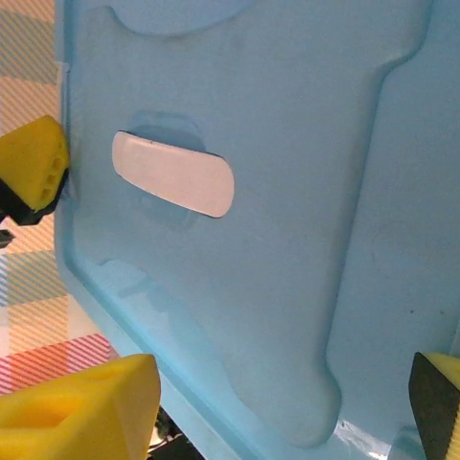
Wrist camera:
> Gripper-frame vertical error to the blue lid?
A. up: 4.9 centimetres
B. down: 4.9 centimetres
A.
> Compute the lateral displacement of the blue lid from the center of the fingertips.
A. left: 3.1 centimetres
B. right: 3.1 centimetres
B.
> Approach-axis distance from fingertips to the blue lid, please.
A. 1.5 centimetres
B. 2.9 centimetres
B.
